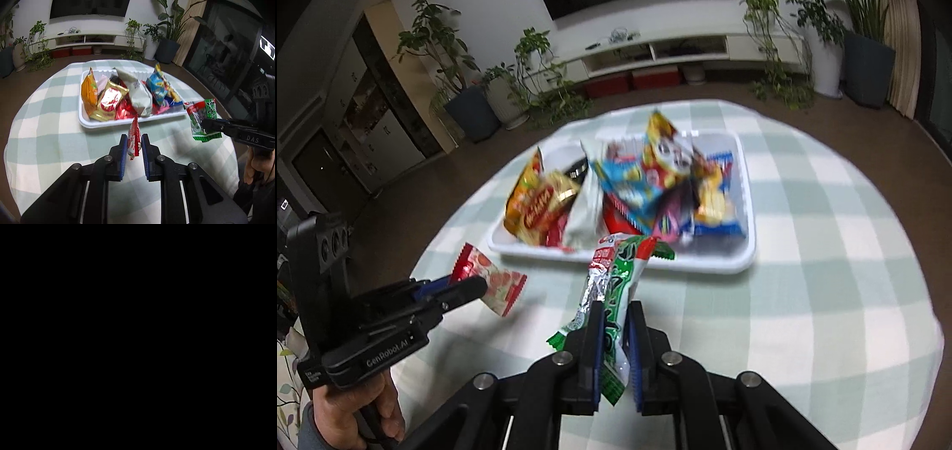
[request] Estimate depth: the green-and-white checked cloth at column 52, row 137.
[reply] 14.8 centimeters.
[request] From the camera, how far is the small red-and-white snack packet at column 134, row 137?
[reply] 11.2 centimeters.
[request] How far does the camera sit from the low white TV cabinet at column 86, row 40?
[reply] 134.2 centimeters.
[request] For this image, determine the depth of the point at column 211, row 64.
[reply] 187.0 centimeters.
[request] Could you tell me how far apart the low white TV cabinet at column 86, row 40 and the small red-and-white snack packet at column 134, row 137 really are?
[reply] 187.4 centimeters.
